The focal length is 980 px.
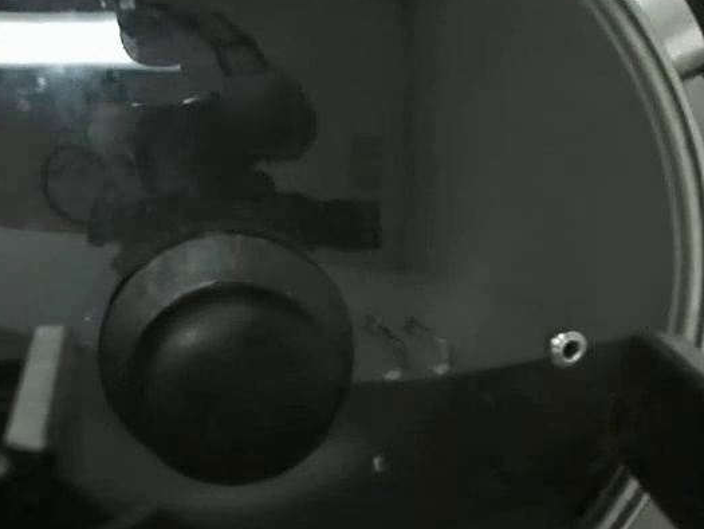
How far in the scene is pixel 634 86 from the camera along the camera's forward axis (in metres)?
0.234

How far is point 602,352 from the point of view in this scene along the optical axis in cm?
24.0

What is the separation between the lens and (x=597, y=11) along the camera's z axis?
22.8 centimetres

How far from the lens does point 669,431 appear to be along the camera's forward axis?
0.155 meters

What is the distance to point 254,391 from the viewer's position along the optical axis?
193 millimetres

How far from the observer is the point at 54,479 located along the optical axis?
11.2 centimetres
